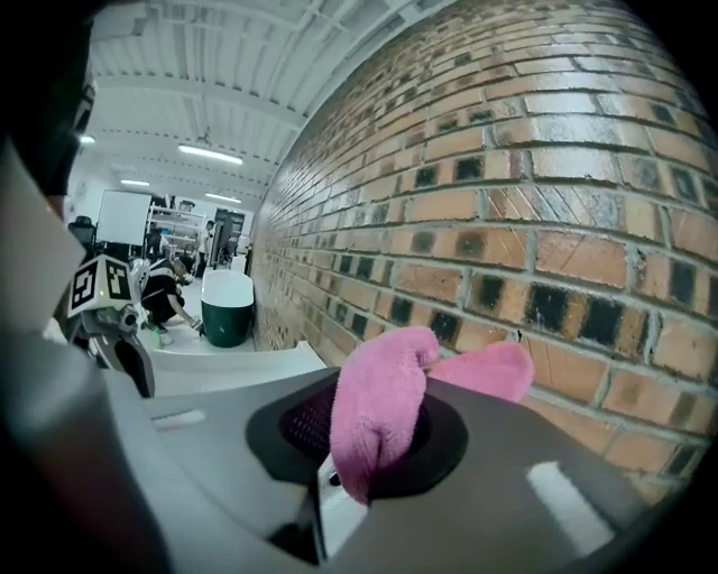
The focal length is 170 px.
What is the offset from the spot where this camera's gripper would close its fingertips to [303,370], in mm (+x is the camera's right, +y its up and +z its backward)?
(-160, -197, -341)

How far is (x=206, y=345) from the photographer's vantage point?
137.9 centimetres

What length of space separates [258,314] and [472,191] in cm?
187.9

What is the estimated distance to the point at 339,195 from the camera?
49.2 centimetres

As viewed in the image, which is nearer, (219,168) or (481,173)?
(481,173)

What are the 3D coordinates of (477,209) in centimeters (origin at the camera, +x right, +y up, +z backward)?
(15.6, 10.2, -19.3)

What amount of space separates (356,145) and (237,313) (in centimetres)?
177.3

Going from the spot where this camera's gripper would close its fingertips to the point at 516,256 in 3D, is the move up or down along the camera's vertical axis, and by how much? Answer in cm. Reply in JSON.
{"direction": "up", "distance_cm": 8.5}

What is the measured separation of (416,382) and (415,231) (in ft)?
0.815

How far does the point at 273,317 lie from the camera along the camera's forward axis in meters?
1.029

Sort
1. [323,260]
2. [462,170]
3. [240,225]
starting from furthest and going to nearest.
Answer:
1. [240,225]
2. [323,260]
3. [462,170]

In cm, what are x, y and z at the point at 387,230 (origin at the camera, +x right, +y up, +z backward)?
(5.1, 10.5, -32.1)

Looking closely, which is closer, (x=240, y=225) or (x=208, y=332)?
(x=208, y=332)

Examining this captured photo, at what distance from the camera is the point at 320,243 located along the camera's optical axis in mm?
555

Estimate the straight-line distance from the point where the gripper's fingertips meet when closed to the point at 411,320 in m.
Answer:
0.178

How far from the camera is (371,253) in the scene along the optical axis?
1.150 feet

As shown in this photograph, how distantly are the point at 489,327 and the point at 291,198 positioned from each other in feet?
4.002

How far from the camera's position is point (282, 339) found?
32.70 inches

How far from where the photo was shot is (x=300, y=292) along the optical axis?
0.660m

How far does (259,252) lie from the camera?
2014 millimetres

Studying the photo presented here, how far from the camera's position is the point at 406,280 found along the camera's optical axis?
0.909 feet

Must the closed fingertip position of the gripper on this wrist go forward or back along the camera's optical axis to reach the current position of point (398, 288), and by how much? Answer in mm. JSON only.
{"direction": "forward", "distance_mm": 181}

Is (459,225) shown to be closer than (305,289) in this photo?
Yes

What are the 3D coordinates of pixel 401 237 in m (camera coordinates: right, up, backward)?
(0.071, 0.084, -0.294)

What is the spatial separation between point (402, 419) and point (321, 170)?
83.4 cm

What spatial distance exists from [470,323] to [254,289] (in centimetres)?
249.3

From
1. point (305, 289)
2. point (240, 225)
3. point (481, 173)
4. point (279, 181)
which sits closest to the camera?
point (481, 173)
